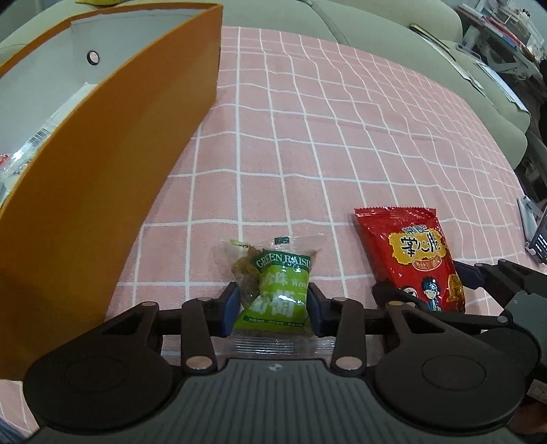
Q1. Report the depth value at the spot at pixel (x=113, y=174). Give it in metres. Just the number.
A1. 0.116

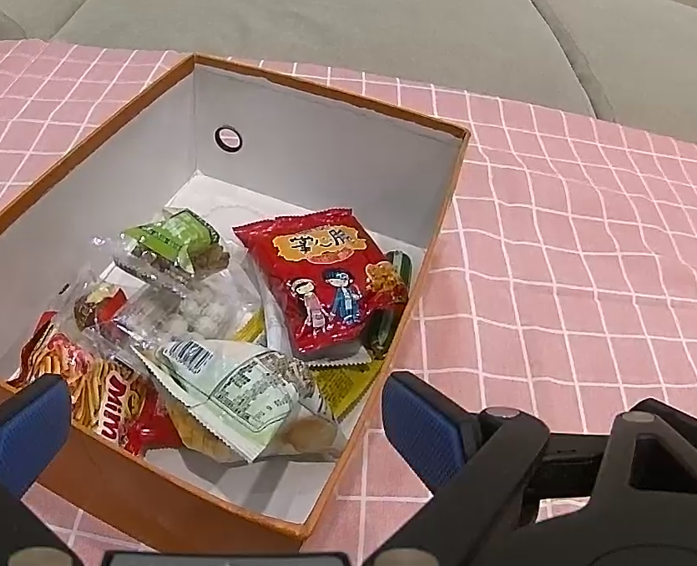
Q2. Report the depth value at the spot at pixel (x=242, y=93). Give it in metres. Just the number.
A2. 0.433

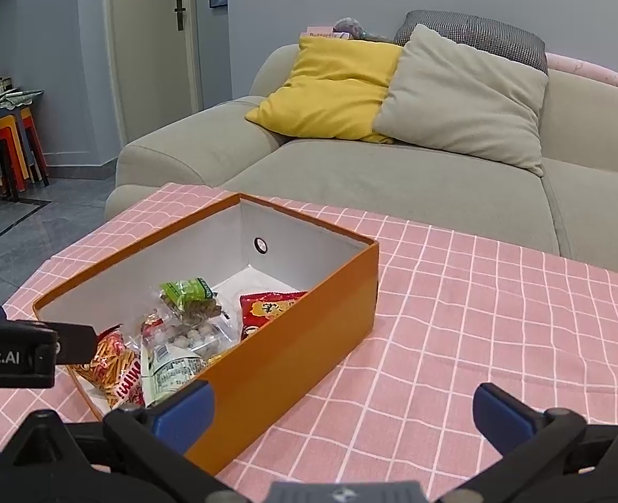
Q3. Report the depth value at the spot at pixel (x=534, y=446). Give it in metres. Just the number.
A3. 0.065

